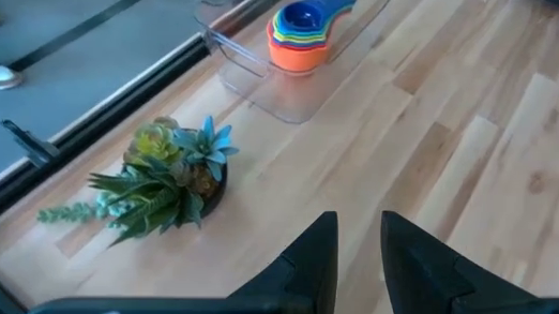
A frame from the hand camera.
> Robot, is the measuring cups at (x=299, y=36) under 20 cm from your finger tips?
No
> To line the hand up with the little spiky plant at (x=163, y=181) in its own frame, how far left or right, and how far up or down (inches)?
5.9 in to the left and 2.1 in down
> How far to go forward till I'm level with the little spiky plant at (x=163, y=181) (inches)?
Around 6.7 in
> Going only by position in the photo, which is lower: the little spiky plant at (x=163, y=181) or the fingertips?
The fingertips
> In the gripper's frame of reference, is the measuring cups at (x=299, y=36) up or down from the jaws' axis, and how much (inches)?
2.4 in up
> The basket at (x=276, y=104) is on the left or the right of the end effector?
Left
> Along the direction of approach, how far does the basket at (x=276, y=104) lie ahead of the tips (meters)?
Around 0.373 m
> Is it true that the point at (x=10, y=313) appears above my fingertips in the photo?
No
